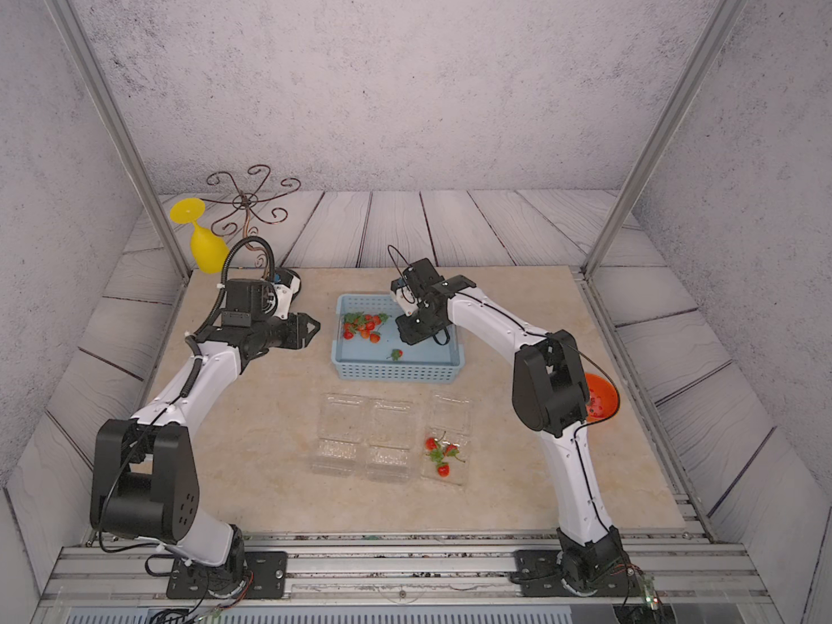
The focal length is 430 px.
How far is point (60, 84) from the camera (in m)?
0.772
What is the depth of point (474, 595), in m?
0.736
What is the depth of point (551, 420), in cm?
59.5
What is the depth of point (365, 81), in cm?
88.2
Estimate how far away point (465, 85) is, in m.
0.885
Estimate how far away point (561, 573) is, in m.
0.737
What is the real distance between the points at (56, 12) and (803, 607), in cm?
157.8
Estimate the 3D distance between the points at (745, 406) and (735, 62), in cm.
62.2
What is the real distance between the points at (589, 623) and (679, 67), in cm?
104.5
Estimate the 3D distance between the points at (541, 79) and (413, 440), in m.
0.794
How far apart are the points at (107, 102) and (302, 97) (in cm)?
39.8
